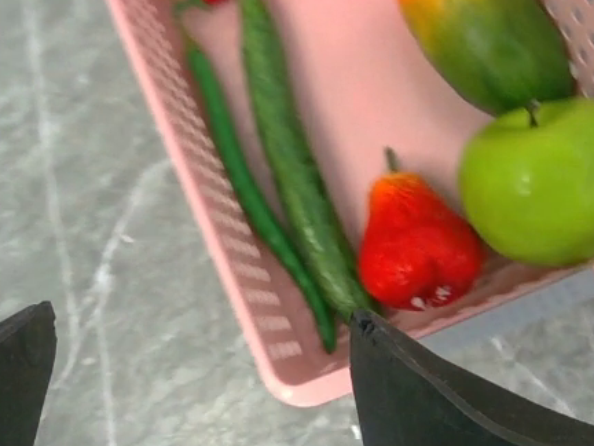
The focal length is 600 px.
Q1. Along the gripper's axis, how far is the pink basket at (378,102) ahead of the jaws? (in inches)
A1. 8.4

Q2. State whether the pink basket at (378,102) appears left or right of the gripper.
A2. right

